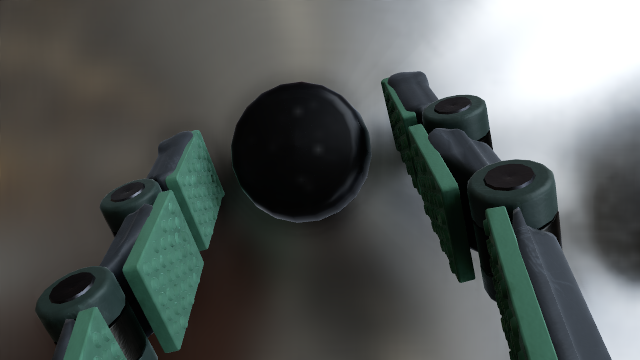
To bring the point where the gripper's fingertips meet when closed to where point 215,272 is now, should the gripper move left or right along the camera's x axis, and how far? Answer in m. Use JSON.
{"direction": "left", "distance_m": 0.030}

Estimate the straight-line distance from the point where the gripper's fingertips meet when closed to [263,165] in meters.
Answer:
0.011

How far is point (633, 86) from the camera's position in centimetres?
19.8

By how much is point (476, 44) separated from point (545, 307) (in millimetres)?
137

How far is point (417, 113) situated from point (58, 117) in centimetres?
14.0

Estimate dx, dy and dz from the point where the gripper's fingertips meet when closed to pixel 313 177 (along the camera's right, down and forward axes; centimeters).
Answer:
(0.4, 0.3, -0.1)

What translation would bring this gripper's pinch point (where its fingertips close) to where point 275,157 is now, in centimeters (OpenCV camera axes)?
(-0.7, -0.3, 0.1)

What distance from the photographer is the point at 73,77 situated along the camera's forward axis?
0.221 m

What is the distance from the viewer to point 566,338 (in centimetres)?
7.5

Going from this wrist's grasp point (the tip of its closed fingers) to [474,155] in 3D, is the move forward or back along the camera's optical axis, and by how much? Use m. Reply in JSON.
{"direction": "back", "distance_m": 0.044}

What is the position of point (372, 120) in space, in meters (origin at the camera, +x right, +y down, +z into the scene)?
(0.018, -0.020, 0.198)

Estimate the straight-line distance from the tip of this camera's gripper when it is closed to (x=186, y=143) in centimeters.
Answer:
3.5

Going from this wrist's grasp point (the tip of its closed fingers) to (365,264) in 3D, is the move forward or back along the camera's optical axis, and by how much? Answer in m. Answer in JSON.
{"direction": "forward", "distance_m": 0.023}

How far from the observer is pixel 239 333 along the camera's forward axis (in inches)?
7.76

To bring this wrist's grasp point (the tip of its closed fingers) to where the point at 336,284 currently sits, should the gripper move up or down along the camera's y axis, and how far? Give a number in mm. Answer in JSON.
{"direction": "down", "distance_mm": 38}

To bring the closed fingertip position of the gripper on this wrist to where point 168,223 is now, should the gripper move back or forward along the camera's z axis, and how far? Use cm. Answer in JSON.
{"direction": "back", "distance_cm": 2.8}

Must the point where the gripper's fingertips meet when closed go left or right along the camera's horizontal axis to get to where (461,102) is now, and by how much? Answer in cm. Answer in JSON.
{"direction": "right", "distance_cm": 4.1}

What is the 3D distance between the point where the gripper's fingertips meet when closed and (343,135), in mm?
15

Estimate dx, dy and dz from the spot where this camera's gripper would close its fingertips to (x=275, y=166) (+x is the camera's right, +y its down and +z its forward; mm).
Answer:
(-7, 0, 1)

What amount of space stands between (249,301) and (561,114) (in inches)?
4.76
